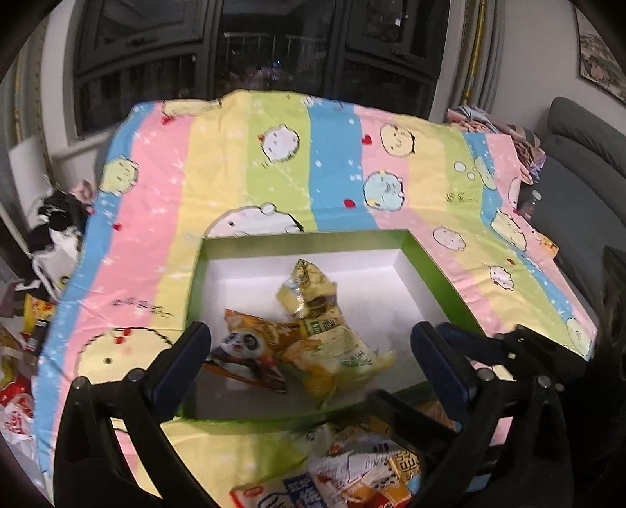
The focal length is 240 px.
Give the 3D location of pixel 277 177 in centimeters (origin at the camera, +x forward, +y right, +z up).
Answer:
(44.1, -6.9, 14.8)

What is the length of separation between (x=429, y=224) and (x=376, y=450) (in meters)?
0.455

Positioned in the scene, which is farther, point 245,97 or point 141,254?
point 245,97

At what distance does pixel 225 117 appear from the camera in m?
0.396

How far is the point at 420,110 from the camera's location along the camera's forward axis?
1213 millimetres

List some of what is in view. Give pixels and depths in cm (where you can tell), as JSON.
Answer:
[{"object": "yellow snack bag", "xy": [313, 293], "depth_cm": 24.3}, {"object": "pale yellow-green packet", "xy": [340, 359], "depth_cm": 18.9}, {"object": "orange panda packet", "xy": [250, 344], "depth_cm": 18.1}, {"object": "striped cartoon cloth", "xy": [273, 176], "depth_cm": 43.7}, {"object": "grey sofa", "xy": [578, 187]}]

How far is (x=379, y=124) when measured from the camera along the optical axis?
1.628 ft

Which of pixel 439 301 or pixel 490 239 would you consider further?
pixel 490 239

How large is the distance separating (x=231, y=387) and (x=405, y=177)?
0.533 m

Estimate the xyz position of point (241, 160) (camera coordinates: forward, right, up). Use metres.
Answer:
(0.412, -0.136, 0.179)

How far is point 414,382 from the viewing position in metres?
0.216

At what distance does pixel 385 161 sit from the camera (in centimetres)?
50.1

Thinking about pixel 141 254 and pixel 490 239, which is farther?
pixel 490 239

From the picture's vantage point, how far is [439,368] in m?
0.076

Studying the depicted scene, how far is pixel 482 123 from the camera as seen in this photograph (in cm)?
58.3

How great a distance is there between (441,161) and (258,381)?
61.6 cm

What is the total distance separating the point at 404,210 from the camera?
508mm

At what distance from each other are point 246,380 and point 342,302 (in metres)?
0.164
